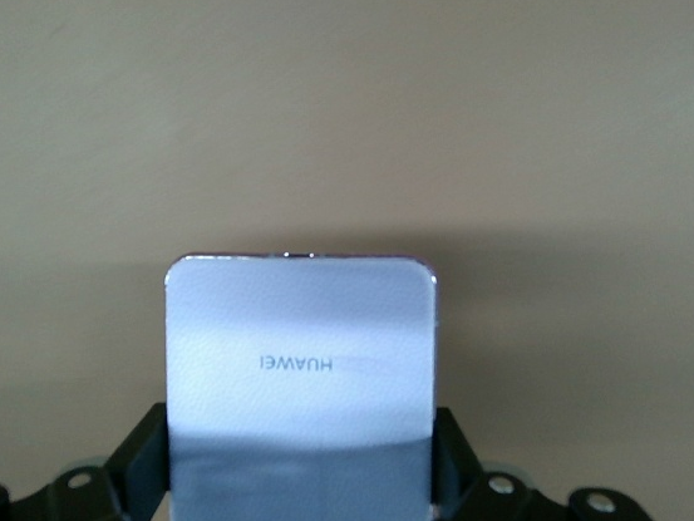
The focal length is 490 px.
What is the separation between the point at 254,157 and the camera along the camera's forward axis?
0.644ft

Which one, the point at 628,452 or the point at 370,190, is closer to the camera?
the point at 370,190

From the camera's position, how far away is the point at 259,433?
133 millimetres

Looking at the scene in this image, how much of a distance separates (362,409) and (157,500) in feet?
0.21

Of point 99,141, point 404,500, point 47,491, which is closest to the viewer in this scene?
point 47,491

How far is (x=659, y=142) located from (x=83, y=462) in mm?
281

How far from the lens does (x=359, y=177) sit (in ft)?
0.66

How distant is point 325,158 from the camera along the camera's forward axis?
19.9 cm

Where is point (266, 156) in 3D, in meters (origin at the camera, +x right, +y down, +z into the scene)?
(-0.033, -0.043, 0.197)

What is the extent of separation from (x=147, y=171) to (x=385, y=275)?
0.12 m

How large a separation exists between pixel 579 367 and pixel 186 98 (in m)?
0.20

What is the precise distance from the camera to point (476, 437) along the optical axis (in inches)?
8.69

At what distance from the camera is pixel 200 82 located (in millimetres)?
191

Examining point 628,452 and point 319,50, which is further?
point 628,452

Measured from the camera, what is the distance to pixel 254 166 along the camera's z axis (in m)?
0.20

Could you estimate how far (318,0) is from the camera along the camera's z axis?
19.0 centimetres

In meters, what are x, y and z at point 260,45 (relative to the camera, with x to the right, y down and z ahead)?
(-0.035, -0.086, 0.191)

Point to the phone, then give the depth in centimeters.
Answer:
(299,357), 13.2 centimeters
